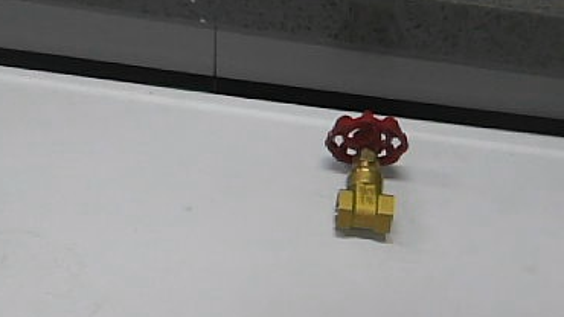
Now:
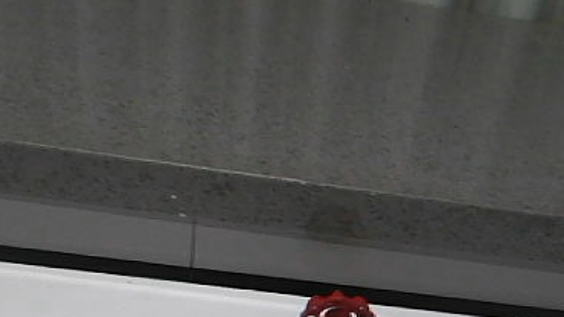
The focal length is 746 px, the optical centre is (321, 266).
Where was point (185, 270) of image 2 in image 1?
[208, 79]
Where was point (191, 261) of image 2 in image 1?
[214, 69]
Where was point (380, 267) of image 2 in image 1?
[416, 79]
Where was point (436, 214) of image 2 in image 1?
[481, 21]
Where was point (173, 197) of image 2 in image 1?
[191, 0]
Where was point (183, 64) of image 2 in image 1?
out of view
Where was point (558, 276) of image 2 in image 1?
out of view
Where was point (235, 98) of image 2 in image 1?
out of view
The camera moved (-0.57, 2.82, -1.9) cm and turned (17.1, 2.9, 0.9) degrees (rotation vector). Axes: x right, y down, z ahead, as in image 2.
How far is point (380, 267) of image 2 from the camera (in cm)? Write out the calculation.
Same point in image 1: (416, 79)
Lens distortion: small
Without the rotation = (416, 79) rotated by (-17.1, -2.9, -0.9) degrees = (374, 305)
Disparity in y = 305 − 267 = 38 px
Pixels from centre = 305 − 266 = 39 px
Depth = (focal length × move down − pixels from centre × move ahead) / disparity = (746 × 2.82 − 39 × (-1.9)) / 38 = (2103.72 − (-74.1)) / 38 = 2177.82 / 38 = 57.3 cm
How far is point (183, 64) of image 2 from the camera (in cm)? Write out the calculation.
Same point in image 1: out of view, so can't triangulate
Estimated depth ≈ 68.8 cm
